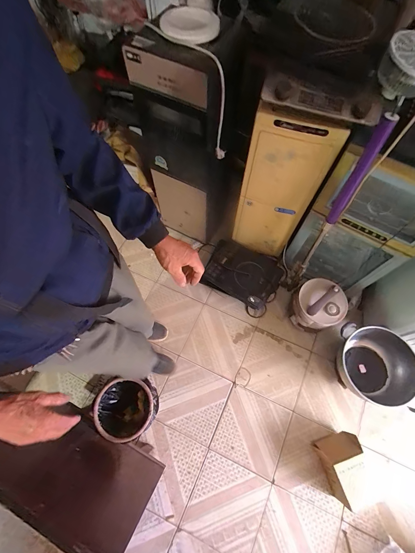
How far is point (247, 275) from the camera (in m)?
1.40
